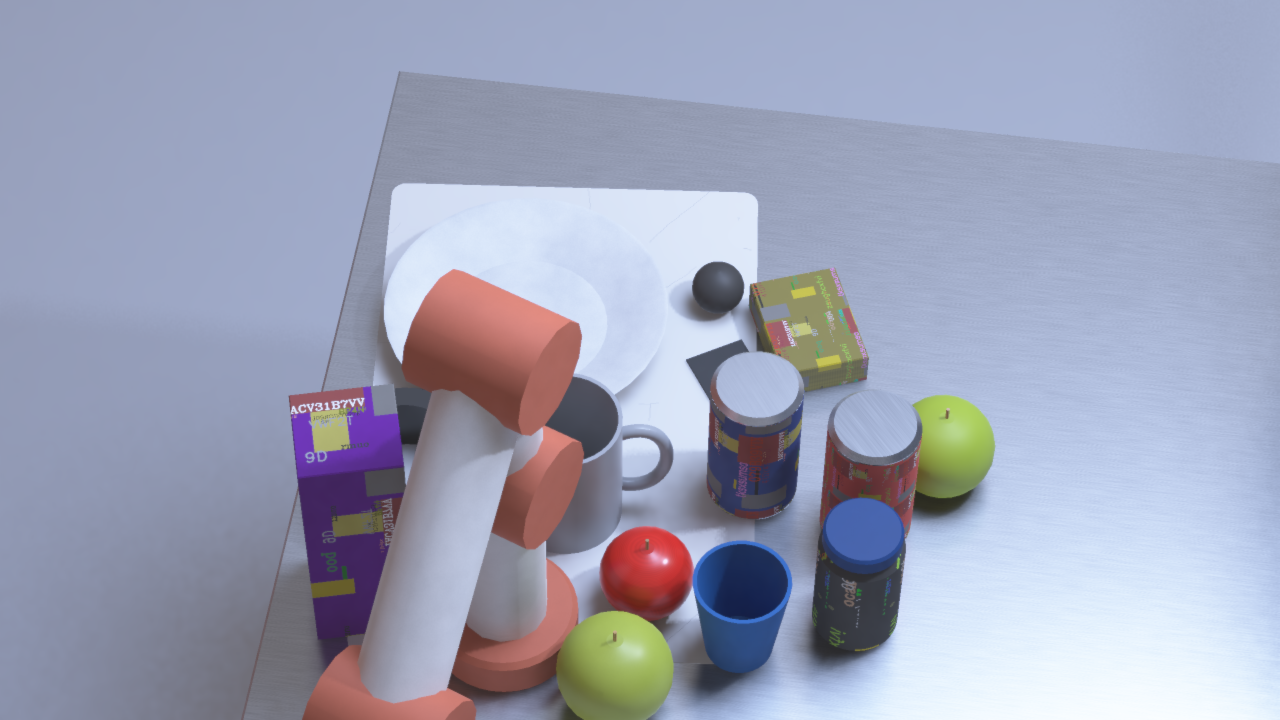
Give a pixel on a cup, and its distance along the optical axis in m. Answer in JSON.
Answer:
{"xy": [741, 603], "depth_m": 2.325}

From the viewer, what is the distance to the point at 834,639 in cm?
231.2

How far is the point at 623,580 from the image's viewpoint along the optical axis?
7.528 ft

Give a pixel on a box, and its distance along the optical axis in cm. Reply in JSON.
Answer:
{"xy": [347, 498], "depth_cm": 219.5}

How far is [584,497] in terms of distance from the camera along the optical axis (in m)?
2.320

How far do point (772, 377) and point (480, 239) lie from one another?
324 mm

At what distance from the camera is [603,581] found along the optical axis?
2.310m

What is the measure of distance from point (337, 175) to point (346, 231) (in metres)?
0.078

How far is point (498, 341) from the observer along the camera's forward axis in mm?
2033

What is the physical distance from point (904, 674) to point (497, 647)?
287 millimetres

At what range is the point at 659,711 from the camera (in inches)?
90.19

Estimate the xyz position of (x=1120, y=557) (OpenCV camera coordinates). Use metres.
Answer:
(0.346, 0.142, 2.373)

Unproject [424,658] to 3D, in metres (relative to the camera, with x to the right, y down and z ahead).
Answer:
(-0.136, 0.188, 2.076)

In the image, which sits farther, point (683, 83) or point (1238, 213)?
point (683, 83)

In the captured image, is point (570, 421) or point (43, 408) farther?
point (43, 408)

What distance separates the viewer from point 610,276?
8.256 feet

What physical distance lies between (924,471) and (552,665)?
30.4 cm

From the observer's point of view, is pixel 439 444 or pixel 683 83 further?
pixel 683 83

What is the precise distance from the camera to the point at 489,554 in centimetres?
220.1
